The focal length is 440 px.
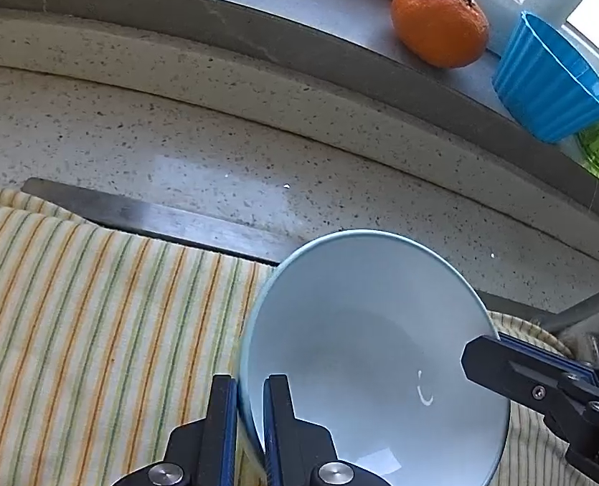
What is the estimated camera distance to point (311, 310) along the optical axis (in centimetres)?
15.8

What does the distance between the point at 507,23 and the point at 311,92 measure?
23.0 centimetres

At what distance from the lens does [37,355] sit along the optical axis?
161 millimetres

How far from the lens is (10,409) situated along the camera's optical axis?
0.144m

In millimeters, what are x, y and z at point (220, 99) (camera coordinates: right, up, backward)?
(-55, 104, -303)

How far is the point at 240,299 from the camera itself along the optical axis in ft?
0.701

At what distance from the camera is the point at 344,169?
1.097 ft

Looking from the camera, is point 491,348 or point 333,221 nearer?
point 491,348

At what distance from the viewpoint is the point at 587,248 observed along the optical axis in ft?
1.398

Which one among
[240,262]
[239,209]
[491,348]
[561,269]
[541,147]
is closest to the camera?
[491,348]

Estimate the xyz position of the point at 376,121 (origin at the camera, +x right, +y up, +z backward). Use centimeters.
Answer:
(5.8, 9.0, -31.6)

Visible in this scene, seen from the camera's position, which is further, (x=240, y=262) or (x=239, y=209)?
(x=239, y=209)

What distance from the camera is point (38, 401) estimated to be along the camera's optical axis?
15.1 cm

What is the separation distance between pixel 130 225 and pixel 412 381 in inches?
6.77

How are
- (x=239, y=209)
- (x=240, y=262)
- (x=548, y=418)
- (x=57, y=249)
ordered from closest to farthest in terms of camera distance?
1. (x=548, y=418)
2. (x=57, y=249)
3. (x=240, y=262)
4. (x=239, y=209)

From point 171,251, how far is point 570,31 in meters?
0.481

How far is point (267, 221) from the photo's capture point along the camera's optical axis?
0.929 feet

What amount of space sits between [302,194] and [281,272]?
0.170 meters

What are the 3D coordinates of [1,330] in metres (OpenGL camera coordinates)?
(-0.130, -0.037, -0.159)

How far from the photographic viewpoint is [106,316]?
0.184m

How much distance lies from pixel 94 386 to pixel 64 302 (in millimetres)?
41

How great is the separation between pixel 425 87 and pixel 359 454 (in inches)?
9.95

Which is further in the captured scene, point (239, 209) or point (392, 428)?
point (239, 209)
